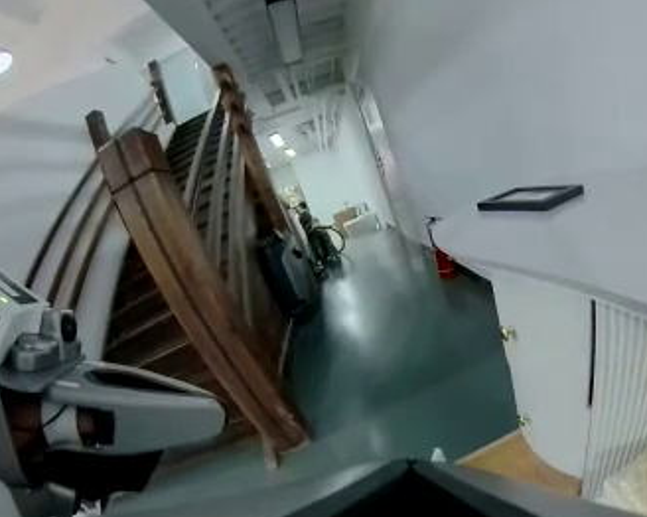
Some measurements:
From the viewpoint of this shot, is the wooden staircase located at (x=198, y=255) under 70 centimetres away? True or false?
false
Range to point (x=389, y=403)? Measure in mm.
1196 millimetres
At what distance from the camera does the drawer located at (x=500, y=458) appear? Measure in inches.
21.0 inches
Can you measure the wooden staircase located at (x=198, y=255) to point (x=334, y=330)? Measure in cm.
133.3 centimetres
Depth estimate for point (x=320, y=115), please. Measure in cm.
465.6 centimetres
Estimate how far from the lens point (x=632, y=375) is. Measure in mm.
229 millimetres
